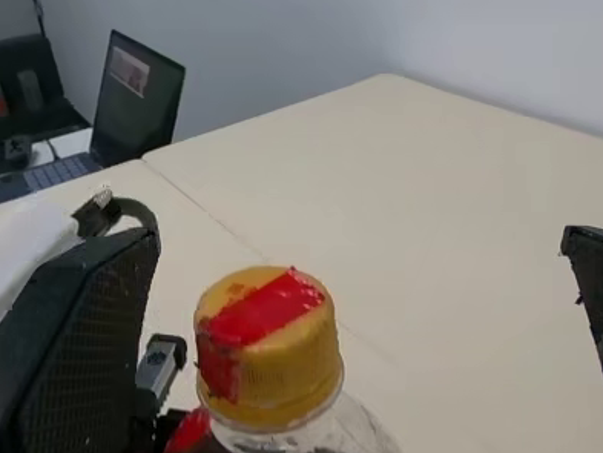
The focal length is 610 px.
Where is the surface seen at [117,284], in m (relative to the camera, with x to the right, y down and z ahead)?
(-0.025, 0.008, 0.083)

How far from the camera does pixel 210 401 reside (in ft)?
0.363

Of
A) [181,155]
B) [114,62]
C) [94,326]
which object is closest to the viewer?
[94,326]

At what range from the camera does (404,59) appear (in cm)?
82.9

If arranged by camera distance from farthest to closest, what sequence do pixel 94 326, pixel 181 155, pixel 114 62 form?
pixel 114 62 → pixel 181 155 → pixel 94 326

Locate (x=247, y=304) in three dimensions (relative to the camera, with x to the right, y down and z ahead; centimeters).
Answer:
(-0.9, 1.3, 10.6)

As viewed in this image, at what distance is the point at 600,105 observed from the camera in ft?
2.046

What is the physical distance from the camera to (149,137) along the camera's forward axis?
0.888 metres

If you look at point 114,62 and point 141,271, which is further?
point 114,62

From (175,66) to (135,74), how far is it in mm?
98

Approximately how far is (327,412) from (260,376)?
0.021 m

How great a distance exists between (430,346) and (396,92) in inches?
18.77

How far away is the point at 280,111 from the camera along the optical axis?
0.795 meters

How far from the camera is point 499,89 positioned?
724 millimetres

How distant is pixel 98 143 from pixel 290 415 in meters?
0.968

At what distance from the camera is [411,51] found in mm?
810

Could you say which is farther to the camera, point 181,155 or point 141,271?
point 181,155

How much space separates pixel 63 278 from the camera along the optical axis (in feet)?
0.244

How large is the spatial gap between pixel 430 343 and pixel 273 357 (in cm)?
31.8

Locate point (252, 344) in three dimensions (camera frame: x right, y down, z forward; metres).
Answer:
(-0.008, 0.019, 0.099)

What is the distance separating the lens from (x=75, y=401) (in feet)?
0.228

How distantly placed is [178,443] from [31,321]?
2.68 inches
